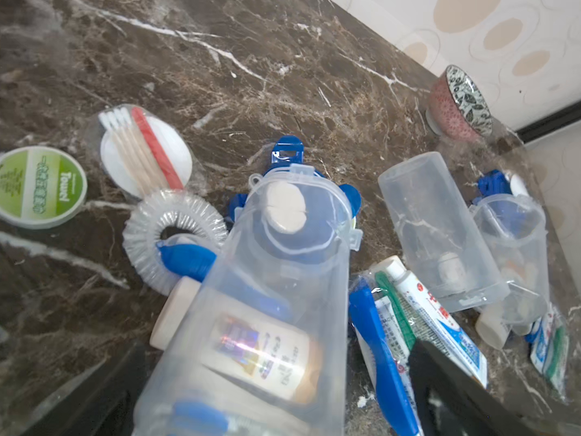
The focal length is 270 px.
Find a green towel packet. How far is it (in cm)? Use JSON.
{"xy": [35, 187], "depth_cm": 15.7}
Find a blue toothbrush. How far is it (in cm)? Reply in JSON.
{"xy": [379, 340], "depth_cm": 20.8}
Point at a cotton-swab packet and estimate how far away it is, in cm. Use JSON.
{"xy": [145, 152], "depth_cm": 19.5}
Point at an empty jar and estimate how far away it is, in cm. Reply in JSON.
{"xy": [439, 230], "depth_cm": 27.8}
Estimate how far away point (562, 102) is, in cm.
64.1
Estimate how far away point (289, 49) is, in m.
0.327
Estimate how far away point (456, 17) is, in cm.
48.3
